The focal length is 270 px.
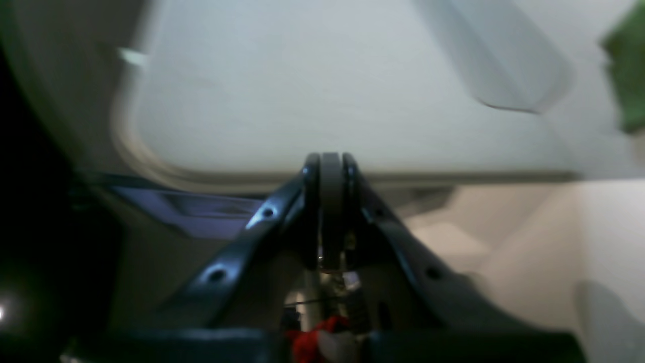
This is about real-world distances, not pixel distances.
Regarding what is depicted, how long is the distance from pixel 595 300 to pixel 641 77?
243 millimetres

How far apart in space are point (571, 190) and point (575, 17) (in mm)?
217

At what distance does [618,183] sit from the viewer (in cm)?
29.0

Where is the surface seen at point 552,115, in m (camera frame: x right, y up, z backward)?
(0.294, 0.091, -0.355)

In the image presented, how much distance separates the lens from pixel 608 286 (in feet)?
0.957

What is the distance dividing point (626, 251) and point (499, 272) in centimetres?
16.2

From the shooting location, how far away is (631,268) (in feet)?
0.904

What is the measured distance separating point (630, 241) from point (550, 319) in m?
0.138

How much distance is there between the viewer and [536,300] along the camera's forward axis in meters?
0.365

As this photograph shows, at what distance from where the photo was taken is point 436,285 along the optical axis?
0.198 feet

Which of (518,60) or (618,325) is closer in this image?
(618,325)

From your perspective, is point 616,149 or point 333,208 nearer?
point 333,208

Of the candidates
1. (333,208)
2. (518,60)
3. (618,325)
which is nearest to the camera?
(333,208)

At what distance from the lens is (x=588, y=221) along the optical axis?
0.313 m

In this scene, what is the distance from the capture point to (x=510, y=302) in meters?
0.403

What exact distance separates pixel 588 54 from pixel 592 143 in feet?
0.357

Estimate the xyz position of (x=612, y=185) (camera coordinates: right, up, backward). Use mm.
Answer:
(312, -1, -295)

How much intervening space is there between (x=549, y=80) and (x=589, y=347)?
1.081 ft

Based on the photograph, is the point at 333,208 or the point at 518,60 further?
the point at 518,60

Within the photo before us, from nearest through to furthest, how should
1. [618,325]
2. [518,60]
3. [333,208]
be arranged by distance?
[333,208] → [618,325] → [518,60]

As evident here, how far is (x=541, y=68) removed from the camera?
1.219 ft

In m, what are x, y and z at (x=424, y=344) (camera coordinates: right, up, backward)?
(0.014, -0.023, -0.039)

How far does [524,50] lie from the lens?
39.4cm
